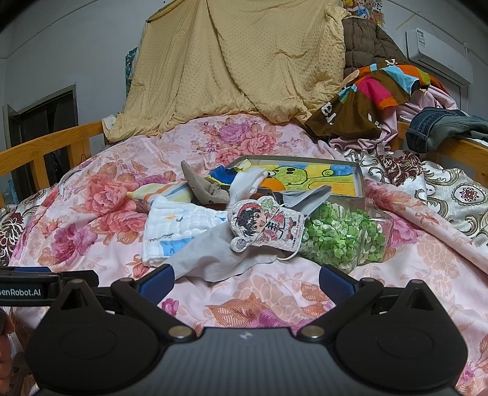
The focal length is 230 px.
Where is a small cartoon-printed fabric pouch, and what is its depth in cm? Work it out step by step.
Location: (265, 225)
Edge pixels: (263, 246), (270, 196)
Apparent span = √((270 − 263)² + (246 − 196)²) = 50 px
True span ≈ 6.2 cm
Distance = focal length × true span / apparent span = 230 × 6.2 / 50 = 28.5 cm
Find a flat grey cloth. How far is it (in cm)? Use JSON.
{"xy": [220, 253], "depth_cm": 26.0}
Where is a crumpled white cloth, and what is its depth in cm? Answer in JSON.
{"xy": [247, 180], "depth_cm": 36.5}
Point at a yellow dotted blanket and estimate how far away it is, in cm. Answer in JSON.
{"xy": [244, 67], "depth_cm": 97.6}
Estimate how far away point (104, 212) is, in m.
0.366
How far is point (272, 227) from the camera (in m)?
0.275
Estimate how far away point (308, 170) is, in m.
0.609
